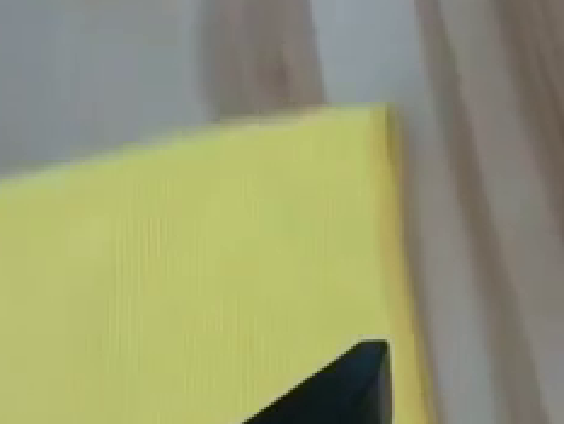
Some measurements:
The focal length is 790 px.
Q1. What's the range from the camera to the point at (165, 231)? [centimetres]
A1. roughly 25.9 centimetres

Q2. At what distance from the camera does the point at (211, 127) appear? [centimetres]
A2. roughly 27.5 centimetres

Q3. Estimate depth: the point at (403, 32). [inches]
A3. roughly 10.5 inches

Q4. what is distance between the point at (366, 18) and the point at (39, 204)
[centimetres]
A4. roughly 12.6 centimetres

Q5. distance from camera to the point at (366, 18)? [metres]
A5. roughly 0.276 metres

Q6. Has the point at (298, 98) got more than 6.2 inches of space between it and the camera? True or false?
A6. true

